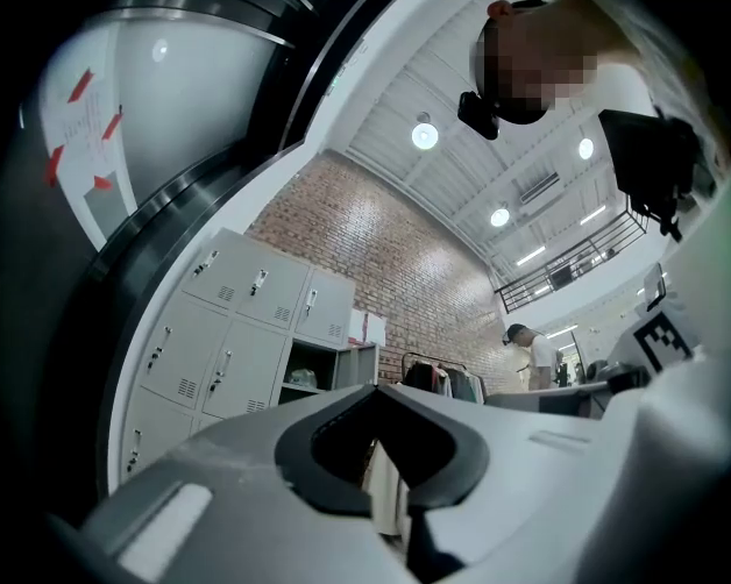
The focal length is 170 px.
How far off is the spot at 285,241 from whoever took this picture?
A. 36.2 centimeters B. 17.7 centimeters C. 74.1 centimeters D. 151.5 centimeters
D. 151.5 centimeters
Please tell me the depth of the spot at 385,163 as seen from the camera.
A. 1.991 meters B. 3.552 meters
B. 3.552 meters
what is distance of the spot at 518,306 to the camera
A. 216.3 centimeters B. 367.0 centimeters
B. 367.0 centimeters
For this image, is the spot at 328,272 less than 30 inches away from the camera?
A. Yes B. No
B. No
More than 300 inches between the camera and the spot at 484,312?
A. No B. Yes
A. No
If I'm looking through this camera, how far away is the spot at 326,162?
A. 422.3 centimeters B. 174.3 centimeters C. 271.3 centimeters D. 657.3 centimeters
C. 271.3 centimeters
